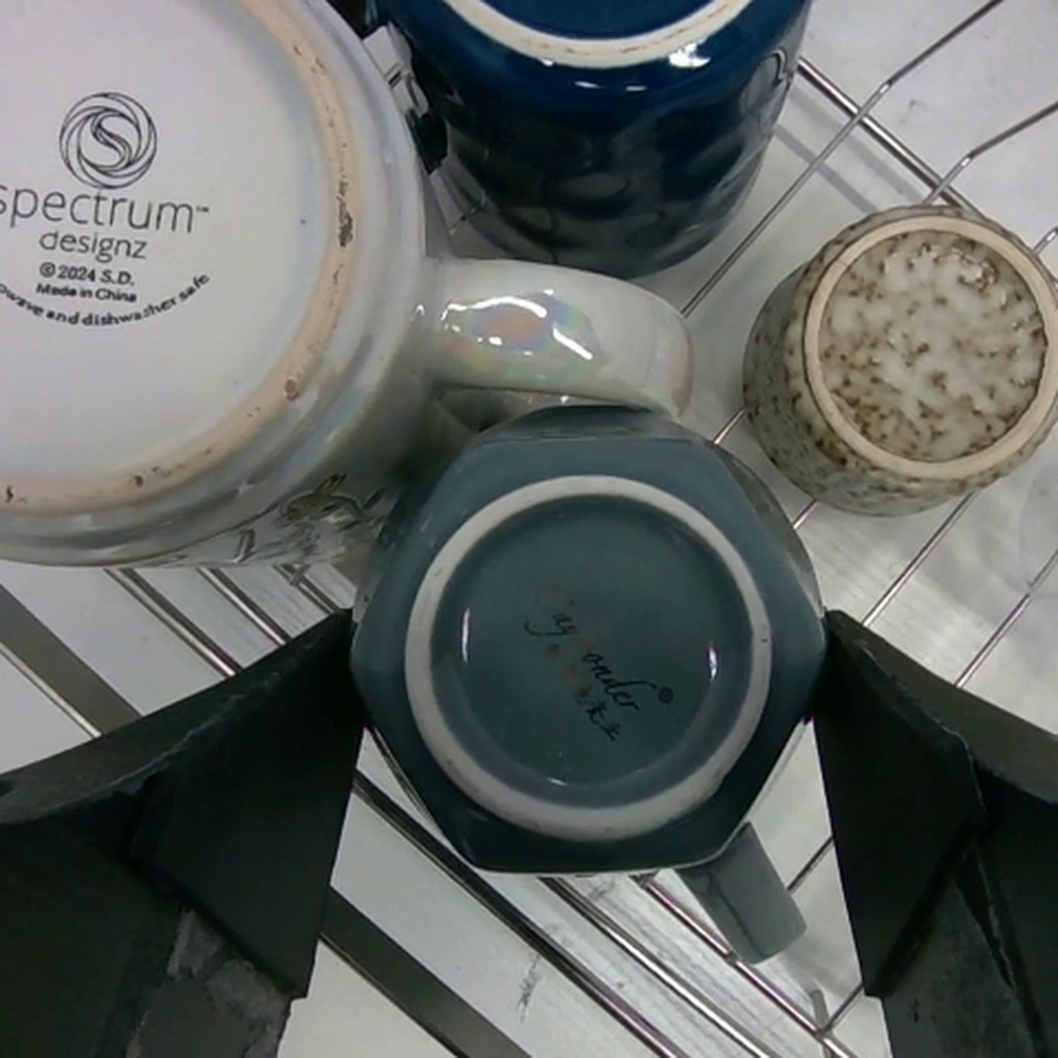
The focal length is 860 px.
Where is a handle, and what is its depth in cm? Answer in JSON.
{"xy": [527, 329], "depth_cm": 12.8}
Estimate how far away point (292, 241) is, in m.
0.105
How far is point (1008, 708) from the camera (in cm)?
25.0
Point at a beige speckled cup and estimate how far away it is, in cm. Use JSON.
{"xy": [907, 380], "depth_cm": 18.8}
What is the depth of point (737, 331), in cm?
25.3
